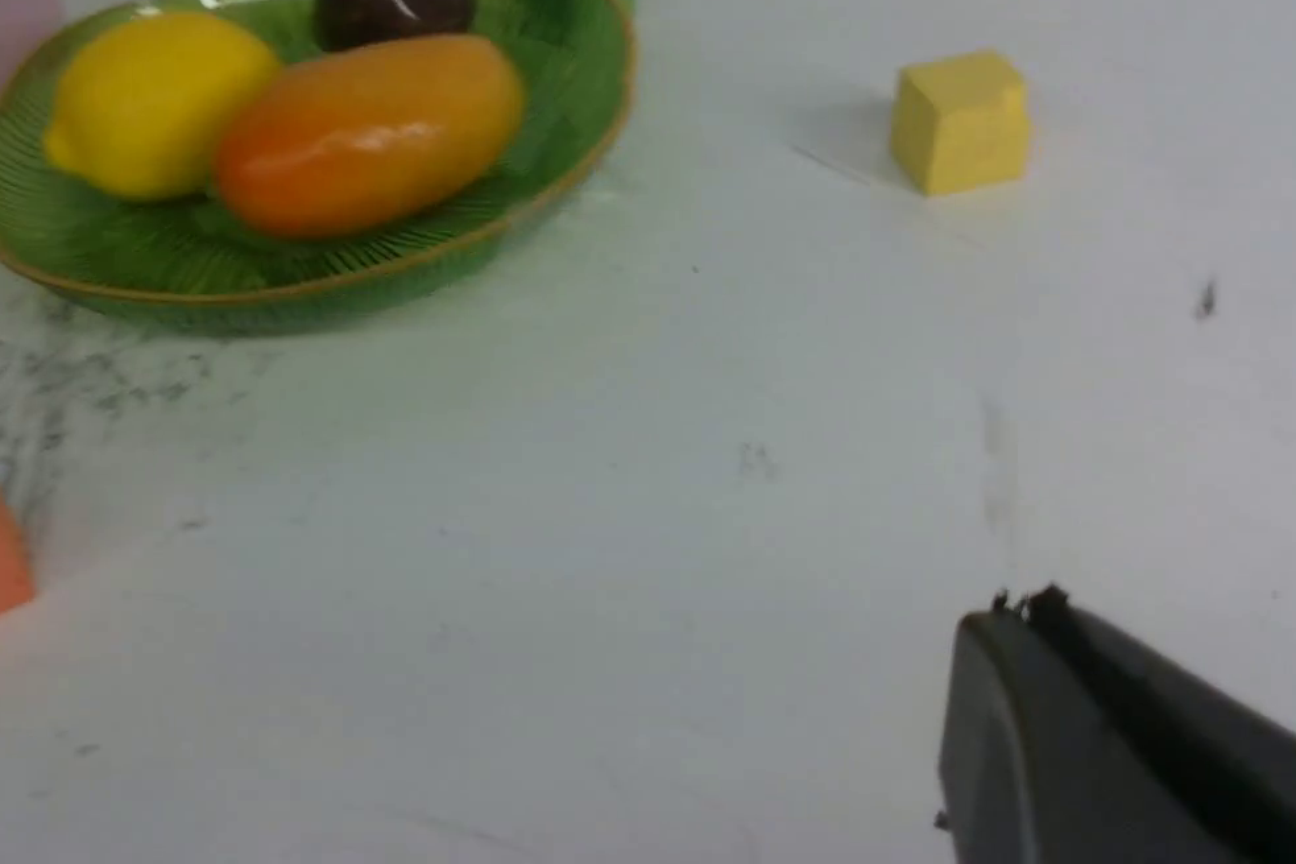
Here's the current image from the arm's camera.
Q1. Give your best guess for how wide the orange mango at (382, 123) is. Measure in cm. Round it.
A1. 6 cm

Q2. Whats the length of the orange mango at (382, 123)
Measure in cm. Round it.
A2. 11 cm

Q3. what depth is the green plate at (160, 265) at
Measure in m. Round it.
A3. 0.43 m

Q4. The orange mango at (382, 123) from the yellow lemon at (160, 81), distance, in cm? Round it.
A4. 8 cm

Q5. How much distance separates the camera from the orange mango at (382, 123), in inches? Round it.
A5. 15 in

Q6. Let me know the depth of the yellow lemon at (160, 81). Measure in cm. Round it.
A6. 40 cm

